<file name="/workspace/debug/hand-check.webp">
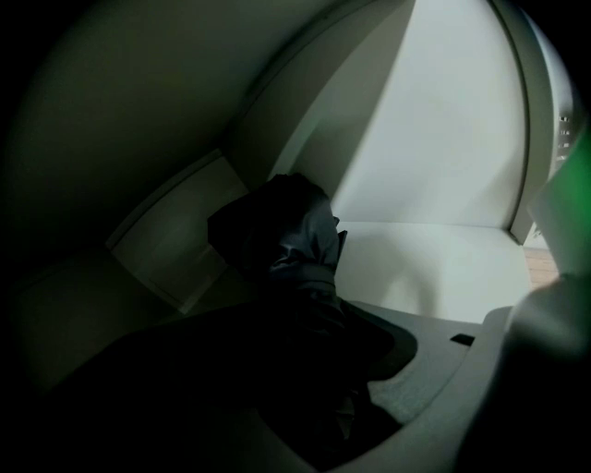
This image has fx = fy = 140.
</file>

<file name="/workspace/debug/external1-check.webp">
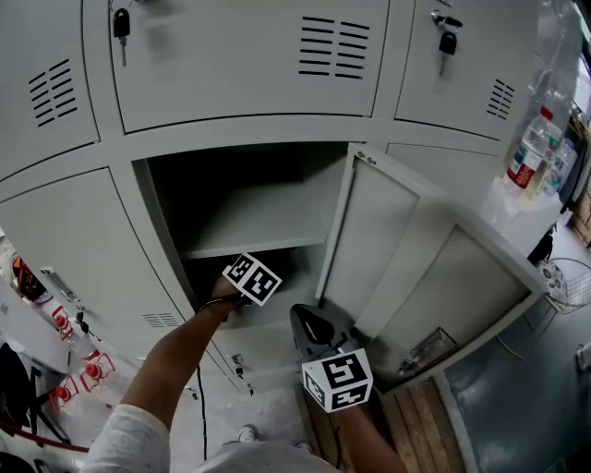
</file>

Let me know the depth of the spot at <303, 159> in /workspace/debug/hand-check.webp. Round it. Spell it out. sixteen centimetres
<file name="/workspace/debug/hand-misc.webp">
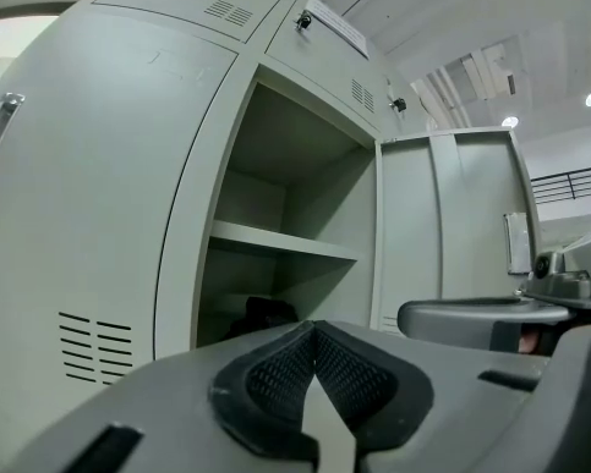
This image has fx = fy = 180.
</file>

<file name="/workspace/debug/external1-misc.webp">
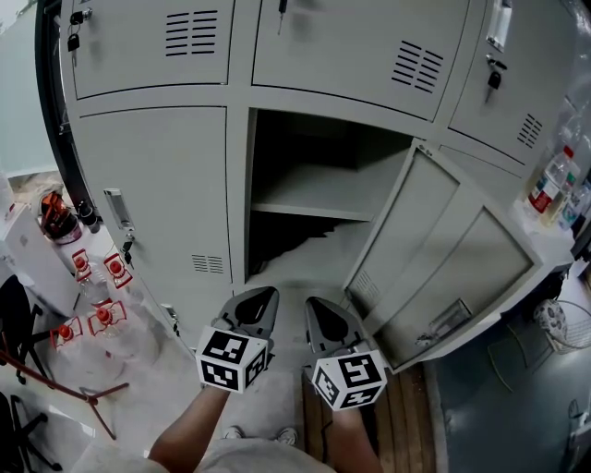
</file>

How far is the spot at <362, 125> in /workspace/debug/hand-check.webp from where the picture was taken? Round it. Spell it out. ten centimetres
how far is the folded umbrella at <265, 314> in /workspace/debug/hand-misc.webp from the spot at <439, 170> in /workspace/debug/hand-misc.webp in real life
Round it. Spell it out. forty-two centimetres
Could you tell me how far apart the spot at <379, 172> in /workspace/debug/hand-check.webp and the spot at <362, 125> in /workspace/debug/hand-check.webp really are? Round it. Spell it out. five centimetres
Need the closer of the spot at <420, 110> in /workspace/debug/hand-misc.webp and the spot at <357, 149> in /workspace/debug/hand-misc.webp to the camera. the spot at <357, 149> in /workspace/debug/hand-misc.webp
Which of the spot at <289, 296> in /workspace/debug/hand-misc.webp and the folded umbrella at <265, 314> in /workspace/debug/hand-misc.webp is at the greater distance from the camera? the spot at <289, 296> in /workspace/debug/hand-misc.webp
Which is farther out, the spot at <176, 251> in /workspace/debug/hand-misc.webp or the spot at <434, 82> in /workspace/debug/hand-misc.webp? the spot at <434, 82> in /workspace/debug/hand-misc.webp
